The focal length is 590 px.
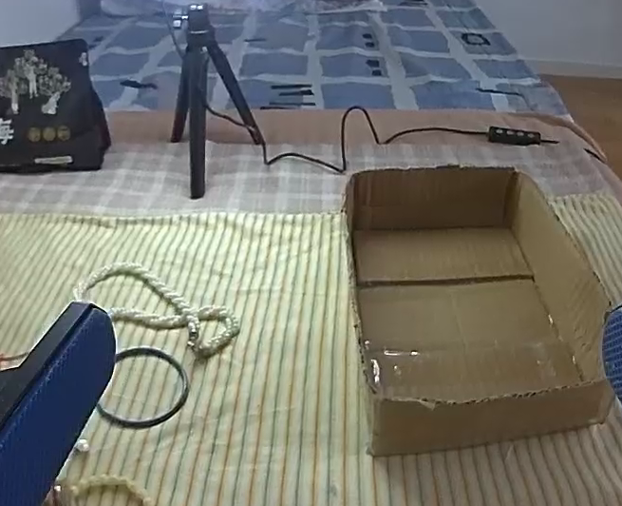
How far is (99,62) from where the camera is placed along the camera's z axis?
3.304ft

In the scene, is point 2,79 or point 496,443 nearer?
point 496,443

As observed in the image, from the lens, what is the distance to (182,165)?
66.0cm

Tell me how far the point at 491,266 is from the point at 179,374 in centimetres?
27.2

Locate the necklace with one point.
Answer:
(184, 317)

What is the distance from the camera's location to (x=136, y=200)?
0.600 meters

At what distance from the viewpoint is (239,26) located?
1.176 m

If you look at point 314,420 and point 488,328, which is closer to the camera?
point 314,420

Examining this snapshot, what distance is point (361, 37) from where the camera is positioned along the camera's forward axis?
1.108 m

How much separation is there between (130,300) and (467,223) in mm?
312

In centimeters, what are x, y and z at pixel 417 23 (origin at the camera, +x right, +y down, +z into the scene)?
(23.6, -50.7, 121.7)

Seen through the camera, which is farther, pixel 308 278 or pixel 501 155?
pixel 501 155

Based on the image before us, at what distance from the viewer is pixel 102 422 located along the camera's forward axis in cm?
37.5

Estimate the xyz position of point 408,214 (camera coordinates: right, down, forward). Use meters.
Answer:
(0.090, -0.035, 0.536)

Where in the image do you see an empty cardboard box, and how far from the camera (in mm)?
(466, 313), 451 mm

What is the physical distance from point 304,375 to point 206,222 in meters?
0.209

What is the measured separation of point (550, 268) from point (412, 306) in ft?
0.387

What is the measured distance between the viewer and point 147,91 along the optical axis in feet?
2.813

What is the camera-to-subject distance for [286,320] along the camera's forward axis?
457mm
